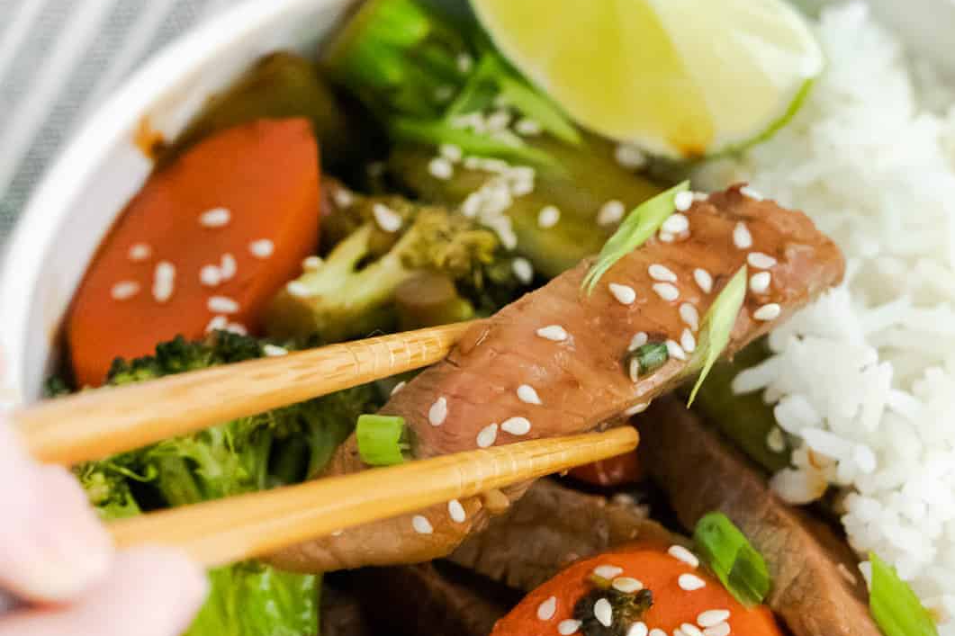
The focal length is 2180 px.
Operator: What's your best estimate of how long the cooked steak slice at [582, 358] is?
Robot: 2.9 inches
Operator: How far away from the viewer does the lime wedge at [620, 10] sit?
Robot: 11.9 inches
